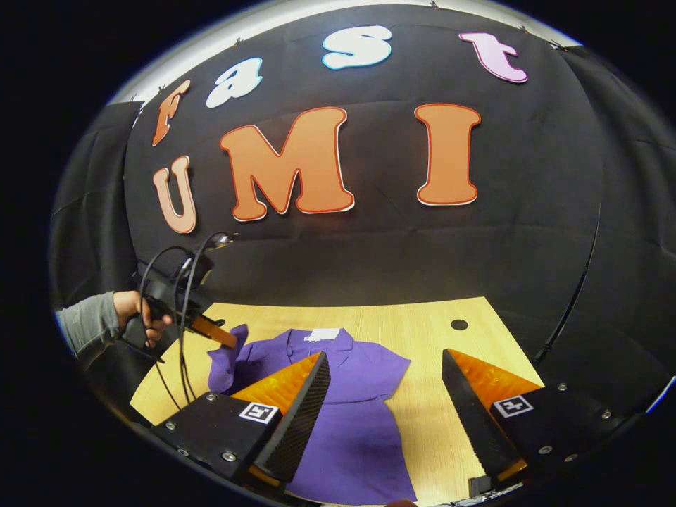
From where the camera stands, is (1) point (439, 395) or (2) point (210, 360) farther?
(2) point (210, 360)

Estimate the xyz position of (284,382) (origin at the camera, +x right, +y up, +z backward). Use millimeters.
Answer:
(-34, -81, -106)

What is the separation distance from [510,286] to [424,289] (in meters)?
0.316

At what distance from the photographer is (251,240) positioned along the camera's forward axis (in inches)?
25.37

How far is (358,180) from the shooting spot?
1.666ft

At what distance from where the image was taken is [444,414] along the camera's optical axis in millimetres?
298

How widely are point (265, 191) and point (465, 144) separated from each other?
510mm

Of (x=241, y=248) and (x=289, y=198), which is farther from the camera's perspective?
(x=241, y=248)

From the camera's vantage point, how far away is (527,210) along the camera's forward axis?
0.464 meters

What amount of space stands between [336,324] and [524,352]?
854 mm

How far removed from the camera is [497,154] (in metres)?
0.410

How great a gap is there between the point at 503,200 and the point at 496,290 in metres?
0.367

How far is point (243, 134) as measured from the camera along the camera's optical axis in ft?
1.550

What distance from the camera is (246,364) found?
1.666ft

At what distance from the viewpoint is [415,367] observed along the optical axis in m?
0.455

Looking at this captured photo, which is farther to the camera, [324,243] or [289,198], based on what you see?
[324,243]

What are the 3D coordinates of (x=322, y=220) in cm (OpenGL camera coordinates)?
(-4.0, 9.5, -58.1)
